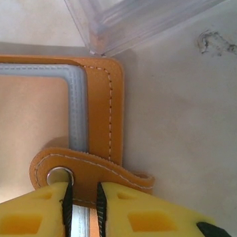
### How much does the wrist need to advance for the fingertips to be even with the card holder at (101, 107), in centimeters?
0.7 centimeters

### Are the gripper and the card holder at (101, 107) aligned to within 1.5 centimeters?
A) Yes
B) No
B)

